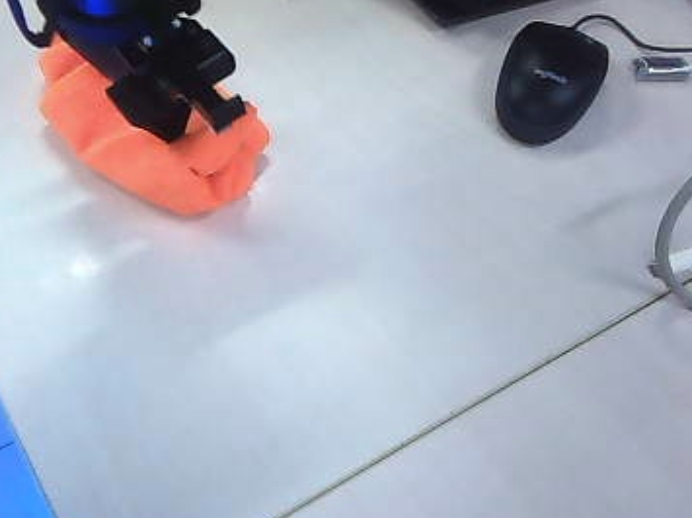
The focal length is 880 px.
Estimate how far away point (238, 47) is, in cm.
59.8
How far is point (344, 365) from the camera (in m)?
0.458
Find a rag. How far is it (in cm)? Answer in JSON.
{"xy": [174, 166], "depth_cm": 47.7}
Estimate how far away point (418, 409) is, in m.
0.445
